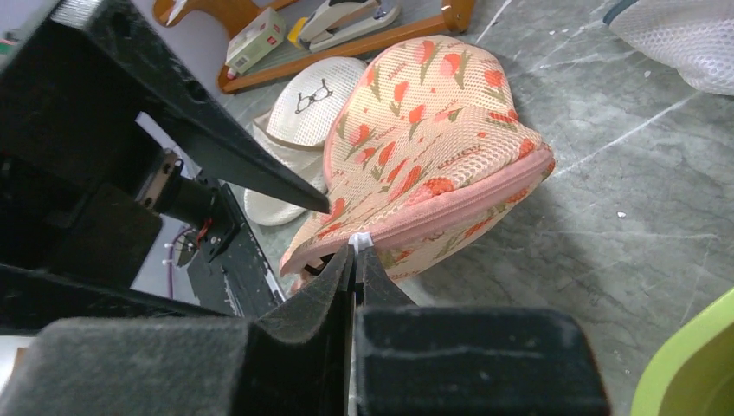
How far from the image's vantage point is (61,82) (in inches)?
4.80

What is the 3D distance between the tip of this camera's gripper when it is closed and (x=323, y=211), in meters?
0.052

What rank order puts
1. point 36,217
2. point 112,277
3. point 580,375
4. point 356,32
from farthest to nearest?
point 356,32
point 112,277
point 36,217
point 580,375

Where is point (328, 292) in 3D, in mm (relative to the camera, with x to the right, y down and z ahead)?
(-11, 21, 92)

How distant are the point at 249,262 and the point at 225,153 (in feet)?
1.098

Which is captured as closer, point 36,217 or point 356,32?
point 36,217

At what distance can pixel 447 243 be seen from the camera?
0.164 meters

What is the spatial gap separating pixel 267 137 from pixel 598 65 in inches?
12.72

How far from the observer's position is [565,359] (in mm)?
31

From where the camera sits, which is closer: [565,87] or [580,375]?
[580,375]

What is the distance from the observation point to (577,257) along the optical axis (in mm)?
249

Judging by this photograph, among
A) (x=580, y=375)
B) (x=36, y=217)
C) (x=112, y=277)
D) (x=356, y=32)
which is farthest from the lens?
(x=356, y=32)

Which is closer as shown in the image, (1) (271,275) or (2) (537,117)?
(2) (537,117)

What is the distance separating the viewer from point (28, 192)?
13.0 cm

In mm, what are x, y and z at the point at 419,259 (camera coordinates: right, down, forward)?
(20, 24, 168)

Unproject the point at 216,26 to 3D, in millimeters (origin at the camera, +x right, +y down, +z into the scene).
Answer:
(-292, -334, 694)

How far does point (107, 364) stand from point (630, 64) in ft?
1.132

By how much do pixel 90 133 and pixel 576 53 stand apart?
334 millimetres

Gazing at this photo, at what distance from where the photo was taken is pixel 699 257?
0.211 m

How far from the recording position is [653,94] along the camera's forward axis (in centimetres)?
25.8

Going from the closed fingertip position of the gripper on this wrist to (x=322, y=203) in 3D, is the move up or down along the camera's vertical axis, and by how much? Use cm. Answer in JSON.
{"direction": "up", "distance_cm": 2.0}

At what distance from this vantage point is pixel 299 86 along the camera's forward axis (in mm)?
499

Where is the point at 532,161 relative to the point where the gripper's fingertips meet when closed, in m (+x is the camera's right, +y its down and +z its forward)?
(0.076, -0.038, 0.016)

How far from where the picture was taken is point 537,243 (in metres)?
0.268

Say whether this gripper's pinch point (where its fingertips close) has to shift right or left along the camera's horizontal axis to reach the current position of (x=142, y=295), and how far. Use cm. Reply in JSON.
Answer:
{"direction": "left", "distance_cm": 8.1}

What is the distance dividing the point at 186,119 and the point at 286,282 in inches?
11.61

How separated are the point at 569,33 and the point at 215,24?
62.4 cm
